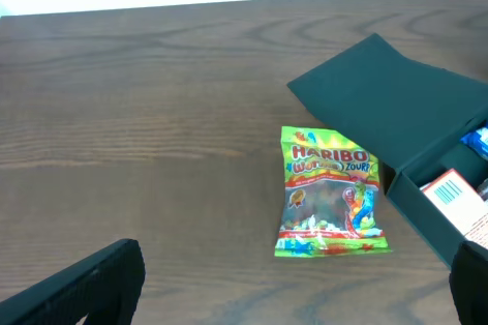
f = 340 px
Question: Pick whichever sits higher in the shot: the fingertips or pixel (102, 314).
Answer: In the shot, the fingertips appear higher than pixel (102, 314).

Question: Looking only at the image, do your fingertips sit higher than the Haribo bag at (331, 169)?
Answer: No.

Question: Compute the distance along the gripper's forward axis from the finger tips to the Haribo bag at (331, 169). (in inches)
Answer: 12.3 inches along the approach axis.

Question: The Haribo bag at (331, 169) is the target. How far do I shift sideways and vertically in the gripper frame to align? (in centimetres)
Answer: Move the gripper 5.0 centimetres right and 16.0 centimetres down.

